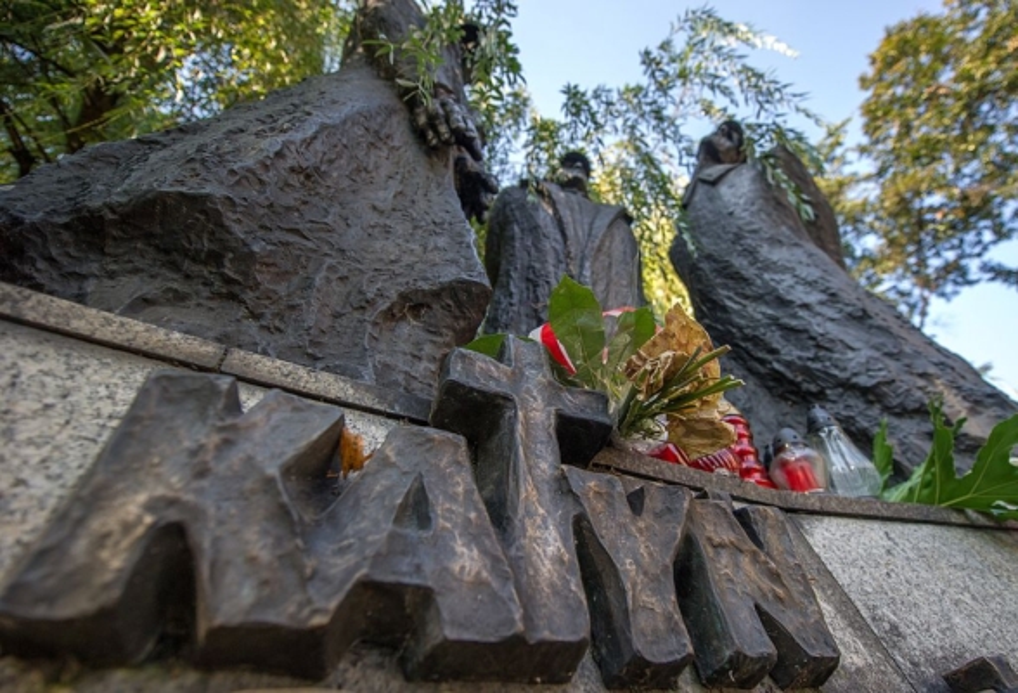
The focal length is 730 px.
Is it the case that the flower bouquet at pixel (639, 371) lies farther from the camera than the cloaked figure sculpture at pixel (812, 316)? No
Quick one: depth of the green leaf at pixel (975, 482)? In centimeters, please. 146.5 centimeters
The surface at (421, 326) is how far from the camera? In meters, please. 1.390 meters
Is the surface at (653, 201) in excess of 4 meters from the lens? No
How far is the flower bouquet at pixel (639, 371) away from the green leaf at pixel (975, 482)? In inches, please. 31.8 inches
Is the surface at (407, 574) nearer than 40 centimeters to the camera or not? No
